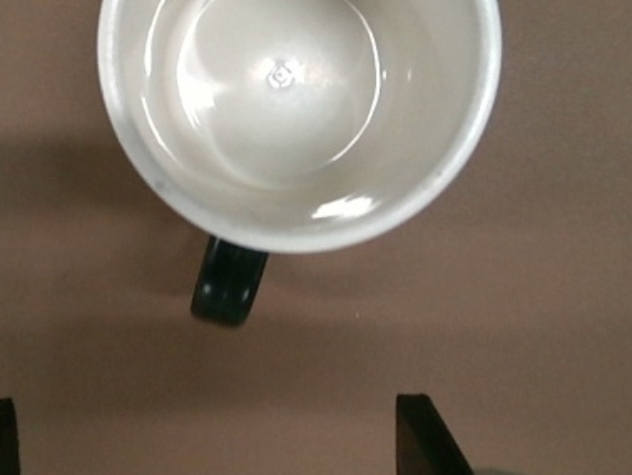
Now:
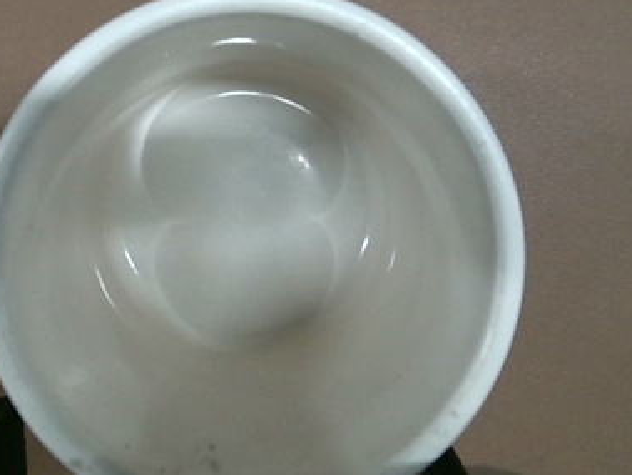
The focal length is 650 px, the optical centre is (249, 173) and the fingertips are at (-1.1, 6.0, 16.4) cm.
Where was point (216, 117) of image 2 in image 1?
out of view
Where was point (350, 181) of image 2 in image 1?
[368, 50]
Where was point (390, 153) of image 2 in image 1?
[401, 15]
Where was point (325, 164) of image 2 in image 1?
[348, 36]
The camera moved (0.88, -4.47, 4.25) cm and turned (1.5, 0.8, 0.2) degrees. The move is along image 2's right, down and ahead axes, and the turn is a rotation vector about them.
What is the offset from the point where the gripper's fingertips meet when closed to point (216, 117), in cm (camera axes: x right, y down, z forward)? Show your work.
Match in image 1: out of view, so can't triangulate
Depth by eye ≈ 18.6 cm
Right of the camera = (x - centre x) * depth / focal length = (216 - 249) * 18.6 / 650 = -0.9 cm
Down from the camera = (y - centre y) * depth / focal length = (117 - 173) * 18.6 / 650 = -1.6 cm
Offset = (right, down, depth) - fingertips = (-0.9, -1.6, 18.6) - (-1.1, 6.0, 16.4) = (0.2, -7.6, 2.2) cm
Is that point where the fingertips would close? no
